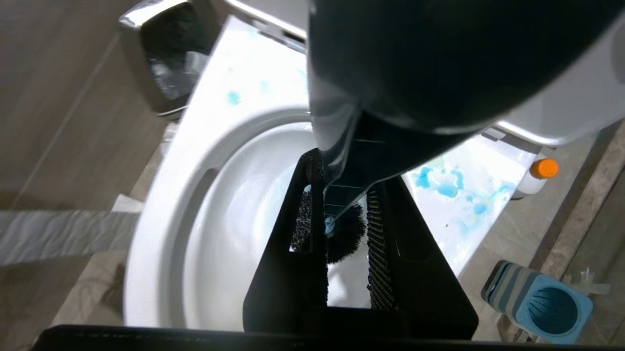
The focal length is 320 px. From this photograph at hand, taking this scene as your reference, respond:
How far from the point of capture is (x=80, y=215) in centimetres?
60.7

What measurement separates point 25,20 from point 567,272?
106.4cm

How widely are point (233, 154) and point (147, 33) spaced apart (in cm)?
32.7

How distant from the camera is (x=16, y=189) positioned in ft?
1.896

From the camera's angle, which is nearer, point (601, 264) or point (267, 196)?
point (267, 196)

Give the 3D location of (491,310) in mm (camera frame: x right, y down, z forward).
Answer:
(408, 314, 716)

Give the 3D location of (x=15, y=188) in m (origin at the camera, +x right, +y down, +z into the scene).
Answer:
(-0.552, 0.027, 0.575)

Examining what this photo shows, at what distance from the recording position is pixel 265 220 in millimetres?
531

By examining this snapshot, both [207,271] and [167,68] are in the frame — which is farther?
[167,68]

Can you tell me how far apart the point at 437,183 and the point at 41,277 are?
900 millimetres

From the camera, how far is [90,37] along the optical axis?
555mm

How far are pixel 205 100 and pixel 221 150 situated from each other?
0.067m

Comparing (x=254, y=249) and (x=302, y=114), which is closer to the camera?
(x=302, y=114)

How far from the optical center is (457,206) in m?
0.351

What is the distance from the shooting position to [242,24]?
39.9 centimetres

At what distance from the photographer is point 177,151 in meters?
0.396

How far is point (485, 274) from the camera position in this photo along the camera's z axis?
71.3 cm

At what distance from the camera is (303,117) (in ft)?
1.376

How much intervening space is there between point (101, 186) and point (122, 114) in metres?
0.193

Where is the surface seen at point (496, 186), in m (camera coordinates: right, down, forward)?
(0.202, 0.013, 0.347)

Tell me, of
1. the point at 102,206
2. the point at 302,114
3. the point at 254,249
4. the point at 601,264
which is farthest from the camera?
the point at 102,206

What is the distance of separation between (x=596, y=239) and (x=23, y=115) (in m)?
1.110

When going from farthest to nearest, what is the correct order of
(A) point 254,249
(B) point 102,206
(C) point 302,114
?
(B) point 102,206 → (A) point 254,249 → (C) point 302,114
